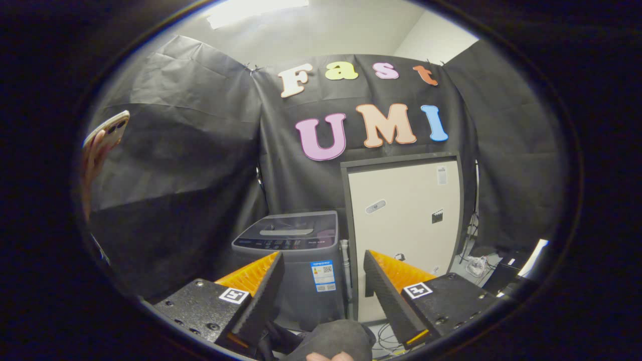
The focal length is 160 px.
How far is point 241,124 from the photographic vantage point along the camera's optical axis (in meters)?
0.613

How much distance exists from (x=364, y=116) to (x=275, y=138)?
0.398 metres

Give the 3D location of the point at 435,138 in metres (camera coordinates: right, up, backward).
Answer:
(0.502, 0.252, -0.591)

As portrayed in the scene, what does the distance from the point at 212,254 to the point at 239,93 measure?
0.825m

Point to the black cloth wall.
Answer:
(175,166)

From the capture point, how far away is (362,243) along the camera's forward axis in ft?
0.989

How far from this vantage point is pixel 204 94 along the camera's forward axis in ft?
1.302

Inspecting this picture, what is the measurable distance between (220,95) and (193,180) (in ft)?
1.429

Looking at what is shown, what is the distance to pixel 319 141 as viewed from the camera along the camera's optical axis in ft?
2.173

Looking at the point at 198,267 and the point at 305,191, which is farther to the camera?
the point at 305,191

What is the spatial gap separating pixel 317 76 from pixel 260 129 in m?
0.416

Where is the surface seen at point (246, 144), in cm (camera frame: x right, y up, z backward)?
(-34.4, 21.4, -64.5)

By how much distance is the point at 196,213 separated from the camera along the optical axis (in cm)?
40.8

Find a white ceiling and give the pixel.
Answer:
(321,30)

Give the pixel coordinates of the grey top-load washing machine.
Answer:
(296,260)

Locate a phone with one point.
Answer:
(108, 128)

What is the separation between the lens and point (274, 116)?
67.5 centimetres

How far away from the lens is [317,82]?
643 mm

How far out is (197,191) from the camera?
417 mm
